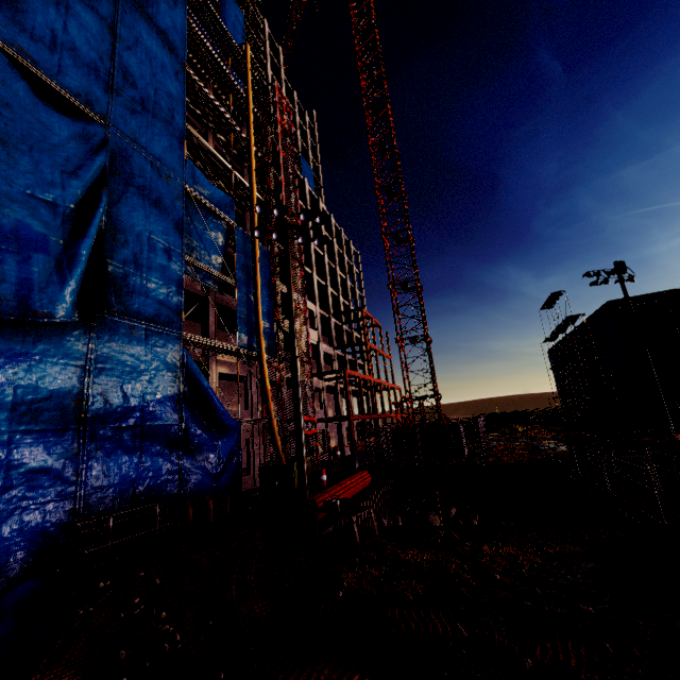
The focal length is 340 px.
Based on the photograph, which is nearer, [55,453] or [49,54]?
[55,453]

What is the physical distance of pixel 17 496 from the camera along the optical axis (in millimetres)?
9094

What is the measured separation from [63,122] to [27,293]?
658cm

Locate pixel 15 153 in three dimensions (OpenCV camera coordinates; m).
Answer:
(-9.80, -5.63, 10.27)

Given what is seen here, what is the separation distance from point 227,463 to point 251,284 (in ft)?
35.6

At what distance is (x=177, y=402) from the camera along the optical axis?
47.9 ft

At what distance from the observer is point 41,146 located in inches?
433

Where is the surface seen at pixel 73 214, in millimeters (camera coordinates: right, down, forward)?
(-9180, -4342, 11727)

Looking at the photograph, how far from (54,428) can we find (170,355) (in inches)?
200

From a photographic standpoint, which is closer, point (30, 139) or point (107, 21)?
point (30, 139)

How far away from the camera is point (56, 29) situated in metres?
12.5

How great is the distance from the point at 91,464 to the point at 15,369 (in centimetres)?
368

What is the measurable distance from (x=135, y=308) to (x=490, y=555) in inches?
562

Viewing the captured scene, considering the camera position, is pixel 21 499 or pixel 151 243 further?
pixel 151 243

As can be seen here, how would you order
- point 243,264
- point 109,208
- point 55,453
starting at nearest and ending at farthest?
point 55,453
point 109,208
point 243,264

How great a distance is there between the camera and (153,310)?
1427 centimetres

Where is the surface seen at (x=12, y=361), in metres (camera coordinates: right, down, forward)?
(-9.17, 0.61, 9.51)

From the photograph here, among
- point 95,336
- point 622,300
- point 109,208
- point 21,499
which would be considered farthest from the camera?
point 622,300

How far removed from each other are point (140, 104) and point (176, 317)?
9.97 metres

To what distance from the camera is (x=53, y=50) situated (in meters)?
12.2

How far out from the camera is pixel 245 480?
68.0 feet

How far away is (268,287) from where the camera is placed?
2364 cm

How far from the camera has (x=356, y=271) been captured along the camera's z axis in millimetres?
56219
